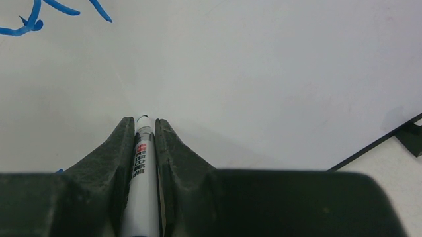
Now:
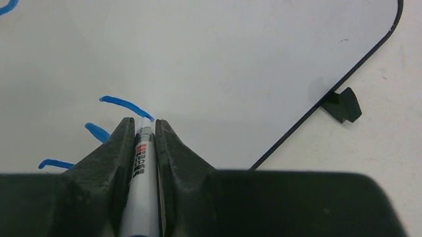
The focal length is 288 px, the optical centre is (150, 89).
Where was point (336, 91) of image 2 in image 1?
[416, 122]
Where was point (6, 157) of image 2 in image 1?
[115, 103]
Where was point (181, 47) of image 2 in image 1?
[285, 40]
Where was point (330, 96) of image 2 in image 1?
[408, 127]
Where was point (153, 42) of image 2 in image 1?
[263, 30]
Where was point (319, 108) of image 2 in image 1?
[392, 138]
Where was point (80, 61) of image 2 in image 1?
[200, 31]
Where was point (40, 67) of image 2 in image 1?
[167, 28]
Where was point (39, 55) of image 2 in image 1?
[170, 17]
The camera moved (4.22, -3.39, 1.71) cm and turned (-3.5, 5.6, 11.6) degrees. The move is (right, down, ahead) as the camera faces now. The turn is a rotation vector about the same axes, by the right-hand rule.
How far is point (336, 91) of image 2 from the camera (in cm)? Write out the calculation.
Match in image 1: (416, 122)
Lens distortion: too large to triangulate
Estimated depth ≈ 27.6 cm
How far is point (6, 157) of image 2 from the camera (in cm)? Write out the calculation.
Match in image 1: (115, 103)
Lens distortion: small
Without the rotation = (115, 103) rotated by (3.5, -5.6, -11.6) degrees = (88, 95)
Disparity in x = 88 - 6 = 82 px
Pixels from centre = 88 - 150 = -62 px
Depth = (focal length × move right - pixels from centre × move ahead) / disparity = (288 × 4.22 - (-62) × 1.71) / 82 = (1215.36 - (-106.02)) / 82 = 1321.38 / 82 = 16.1 cm
